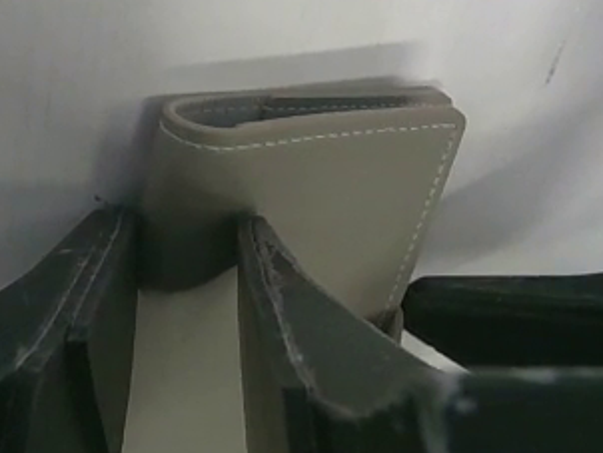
* **range to the point at (20, 282):** 0.101 meters
* **the point at (140, 384) z-depth:** 0.168 meters
* **direct distance the point at (530, 238)–the point at (132, 228):** 0.183 meters
* **the point at (140, 384) / the point at (556, 176) distance:** 0.162 meters
* **camera range to the point at (530, 238):** 0.284 meters
* **the point at (20, 282)–the point at (36, 62) distance:** 0.037 meters
* **camera-to-point at (132, 228) distance:** 0.137 meters
